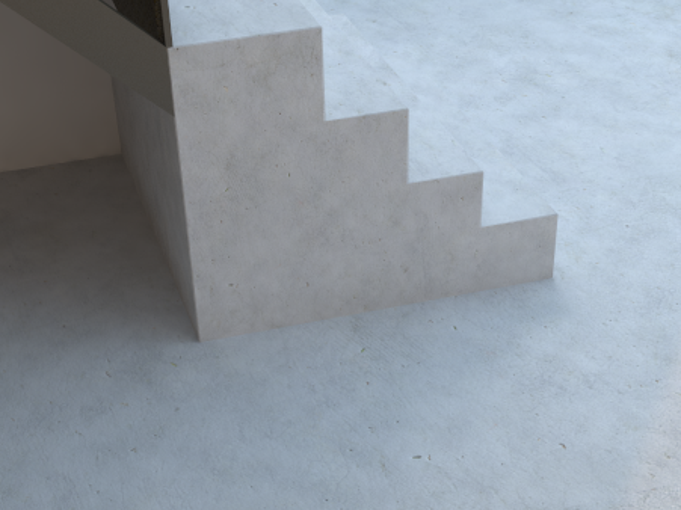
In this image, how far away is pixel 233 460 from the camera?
286 centimetres

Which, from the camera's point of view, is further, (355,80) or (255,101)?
(355,80)

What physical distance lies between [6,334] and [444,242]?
1113mm

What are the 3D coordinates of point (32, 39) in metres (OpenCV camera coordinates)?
(-0.89, -0.61, 4.01)

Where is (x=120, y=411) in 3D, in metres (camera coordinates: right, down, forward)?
(-0.51, 0.35, 3.04)

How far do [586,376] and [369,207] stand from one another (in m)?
0.65

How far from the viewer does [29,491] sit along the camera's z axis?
9.15 ft

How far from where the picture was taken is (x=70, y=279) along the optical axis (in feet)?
11.7

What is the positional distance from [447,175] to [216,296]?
2.05 ft

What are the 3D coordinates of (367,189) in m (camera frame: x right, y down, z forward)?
(0.06, -0.15, 3.23)

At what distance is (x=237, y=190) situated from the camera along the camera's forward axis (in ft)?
10.3

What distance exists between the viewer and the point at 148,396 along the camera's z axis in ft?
10.1

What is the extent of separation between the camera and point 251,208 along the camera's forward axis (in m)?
3.16

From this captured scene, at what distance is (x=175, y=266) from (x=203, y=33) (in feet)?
2.25

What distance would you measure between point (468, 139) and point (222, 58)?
1.04 meters

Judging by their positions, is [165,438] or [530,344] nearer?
[165,438]

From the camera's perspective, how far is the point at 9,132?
411 cm

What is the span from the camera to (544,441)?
289 centimetres

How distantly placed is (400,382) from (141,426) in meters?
0.61

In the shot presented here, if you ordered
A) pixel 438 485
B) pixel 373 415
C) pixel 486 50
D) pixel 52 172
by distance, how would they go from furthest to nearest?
1. pixel 486 50
2. pixel 52 172
3. pixel 373 415
4. pixel 438 485

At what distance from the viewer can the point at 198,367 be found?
319cm

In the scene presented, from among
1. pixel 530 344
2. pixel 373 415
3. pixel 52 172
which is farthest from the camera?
pixel 52 172
